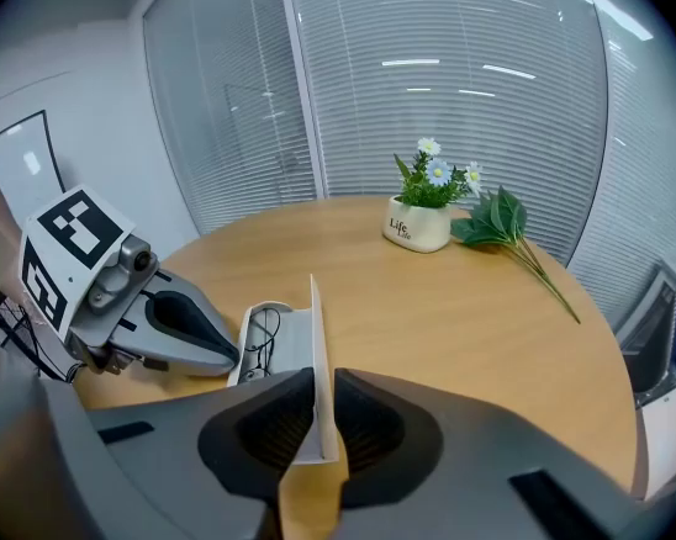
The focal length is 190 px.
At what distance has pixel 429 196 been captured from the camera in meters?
0.275

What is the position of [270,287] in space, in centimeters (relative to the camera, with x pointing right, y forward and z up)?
(-10.7, 28.3, -2.8)

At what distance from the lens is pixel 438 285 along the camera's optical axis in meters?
0.251

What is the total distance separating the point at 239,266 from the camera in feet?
1.137

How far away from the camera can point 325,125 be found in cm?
60.5

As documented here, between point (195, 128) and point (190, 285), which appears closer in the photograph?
point (190, 285)

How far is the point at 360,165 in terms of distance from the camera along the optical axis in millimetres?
653

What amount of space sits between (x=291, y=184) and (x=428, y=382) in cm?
84.5

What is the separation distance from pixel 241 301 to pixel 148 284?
14.7cm

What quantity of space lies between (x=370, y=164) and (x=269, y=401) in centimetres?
74.3

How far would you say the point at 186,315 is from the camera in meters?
0.146

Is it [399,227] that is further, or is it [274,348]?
[399,227]

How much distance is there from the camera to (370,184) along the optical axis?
26.77 inches

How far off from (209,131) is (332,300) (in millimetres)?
1133

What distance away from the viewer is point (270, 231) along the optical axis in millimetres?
488

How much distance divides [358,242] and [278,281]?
180 millimetres

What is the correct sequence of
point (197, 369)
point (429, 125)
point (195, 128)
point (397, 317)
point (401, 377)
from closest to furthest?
point (197, 369) → point (401, 377) → point (397, 317) → point (429, 125) → point (195, 128)

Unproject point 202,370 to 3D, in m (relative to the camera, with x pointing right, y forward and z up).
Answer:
(-0.116, 0.126, -0.088)

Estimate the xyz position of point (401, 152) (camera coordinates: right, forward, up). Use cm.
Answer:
(22.7, 57.9, 41.0)

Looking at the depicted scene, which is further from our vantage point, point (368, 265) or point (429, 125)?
point (429, 125)

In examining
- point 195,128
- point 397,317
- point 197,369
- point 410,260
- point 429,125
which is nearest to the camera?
point 197,369

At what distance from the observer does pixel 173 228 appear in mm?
991

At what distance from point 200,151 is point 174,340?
3.956ft
